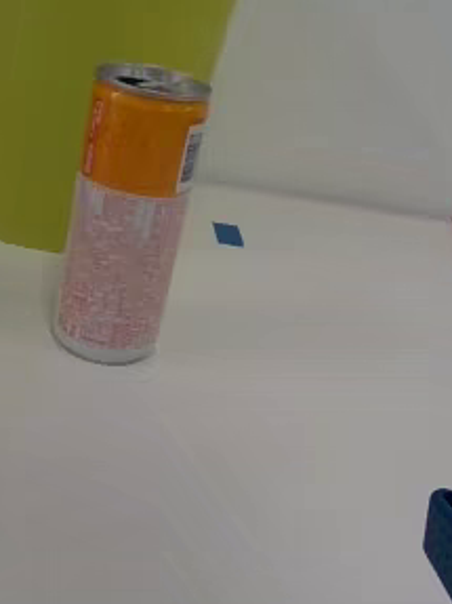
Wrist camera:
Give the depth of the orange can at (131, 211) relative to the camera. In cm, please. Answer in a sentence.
The z-distance from the camera to the orange can at (131, 211) is 35.4 cm.
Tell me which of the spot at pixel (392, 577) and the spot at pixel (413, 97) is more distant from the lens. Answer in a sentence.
Of the spot at pixel (392, 577) and the spot at pixel (413, 97), the more distant from the viewpoint is the spot at pixel (413, 97).
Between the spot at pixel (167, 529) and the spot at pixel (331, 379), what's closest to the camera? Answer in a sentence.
Out of the spot at pixel (167, 529) and the spot at pixel (331, 379), closest to the camera is the spot at pixel (167, 529).
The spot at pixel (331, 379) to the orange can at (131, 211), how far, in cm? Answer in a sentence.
Between the spot at pixel (331, 379) and the orange can at (131, 211), the distance is 14.6 cm.
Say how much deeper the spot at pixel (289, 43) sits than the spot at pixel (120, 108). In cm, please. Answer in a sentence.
How much farther the spot at pixel (289, 43) is than the spot at pixel (120, 108) from the camera: 28.8 cm.
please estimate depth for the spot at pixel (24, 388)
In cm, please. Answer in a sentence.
Looking through the camera, the spot at pixel (24, 388) is about 36.0 cm away.
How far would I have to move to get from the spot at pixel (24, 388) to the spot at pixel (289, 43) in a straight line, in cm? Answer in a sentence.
distance from the spot at pixel (24, 388) to the spot at pixel (289, 43) is roughly 37.8 cm
